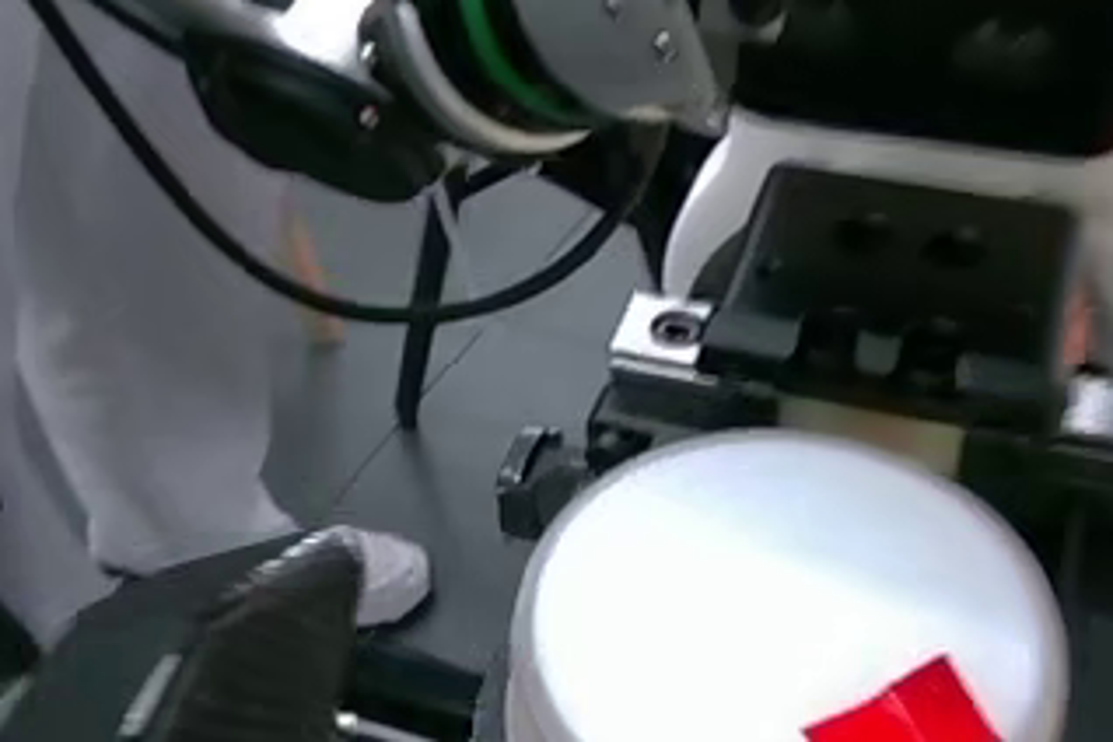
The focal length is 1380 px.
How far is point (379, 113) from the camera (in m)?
0.32
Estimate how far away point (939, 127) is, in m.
0.13
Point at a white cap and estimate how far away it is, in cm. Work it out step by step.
Pixel: (743, 582)
Endpoints: (509, 721), (1062, 721)
Size in pixels = 1062 − 509 = 553 px
Actual size ≈ 3.8 cm
Distance = focal length × actual size / size in pixels = 1380 × 3.8 / 553 = 9.5 cm
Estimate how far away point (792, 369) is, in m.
0.14
